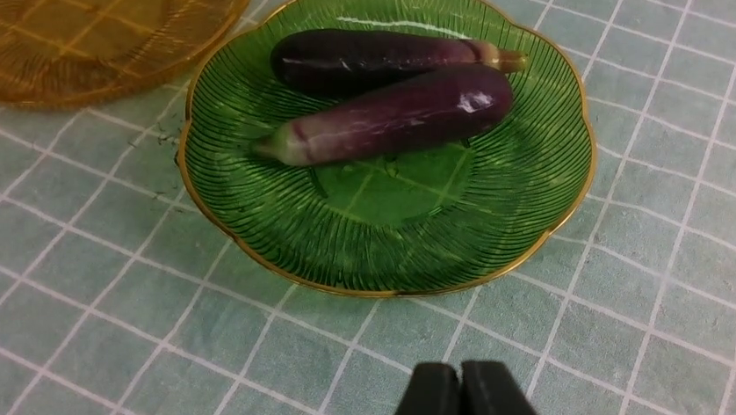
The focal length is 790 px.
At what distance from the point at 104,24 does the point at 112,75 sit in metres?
0.055

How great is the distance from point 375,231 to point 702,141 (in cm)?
23.0

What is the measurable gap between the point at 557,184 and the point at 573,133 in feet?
0.117

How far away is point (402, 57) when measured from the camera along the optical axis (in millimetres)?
519

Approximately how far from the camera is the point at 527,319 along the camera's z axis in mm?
441

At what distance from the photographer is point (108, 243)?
19.02 inches

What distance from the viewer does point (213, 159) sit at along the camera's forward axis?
0.496 meters

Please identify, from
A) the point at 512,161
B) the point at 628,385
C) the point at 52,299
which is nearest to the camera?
the point at 628,385

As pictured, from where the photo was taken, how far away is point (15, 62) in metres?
0.568

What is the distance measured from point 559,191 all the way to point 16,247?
32.2cm

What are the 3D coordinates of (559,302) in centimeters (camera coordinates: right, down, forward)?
(10.9, 5.4, 44.7)

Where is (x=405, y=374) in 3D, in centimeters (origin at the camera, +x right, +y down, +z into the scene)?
(2.0, 8.9, 42.2)

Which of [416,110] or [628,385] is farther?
[416,110]

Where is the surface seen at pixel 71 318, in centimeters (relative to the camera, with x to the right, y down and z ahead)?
(-16.2, 6.1, 45.5)

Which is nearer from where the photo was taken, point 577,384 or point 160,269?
point 577,384

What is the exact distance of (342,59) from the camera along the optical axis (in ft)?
1.693

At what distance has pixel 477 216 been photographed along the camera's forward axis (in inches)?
19.08

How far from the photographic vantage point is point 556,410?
41.1 cm

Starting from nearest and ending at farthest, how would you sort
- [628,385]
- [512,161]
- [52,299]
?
[628,385] < [52,299] < [512,161]

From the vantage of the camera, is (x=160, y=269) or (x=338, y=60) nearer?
(x=160, y=269)

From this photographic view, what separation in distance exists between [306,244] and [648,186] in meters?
0.219

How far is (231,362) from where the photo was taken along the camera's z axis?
43.3cm

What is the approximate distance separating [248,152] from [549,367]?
0.230 m
